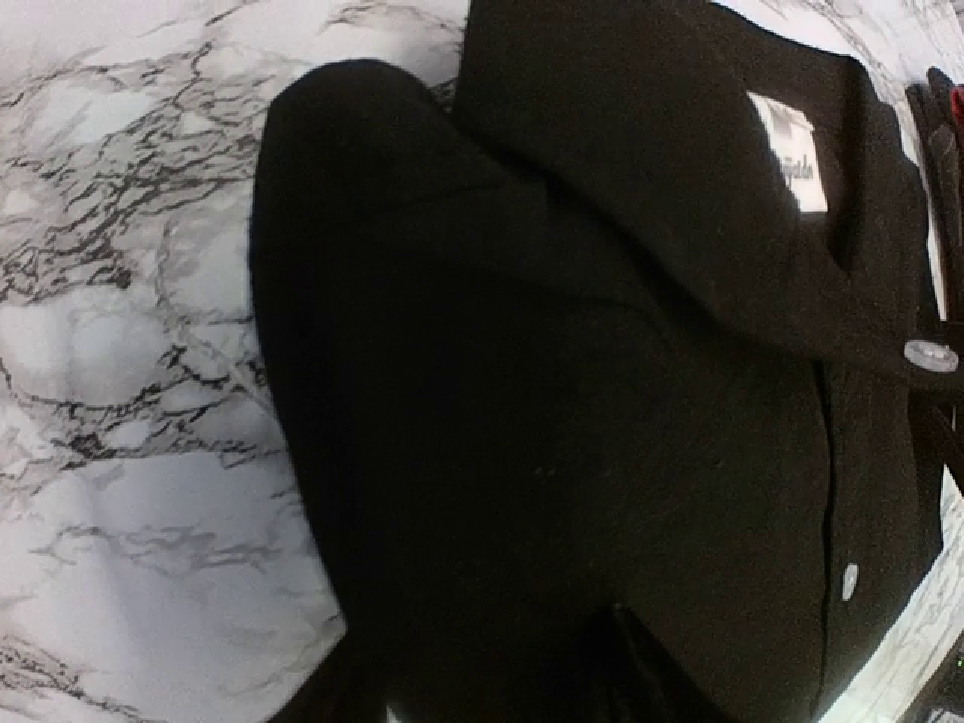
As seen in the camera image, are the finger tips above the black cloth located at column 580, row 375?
no
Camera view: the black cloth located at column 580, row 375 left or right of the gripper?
right
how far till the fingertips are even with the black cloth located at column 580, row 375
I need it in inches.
1.3 in
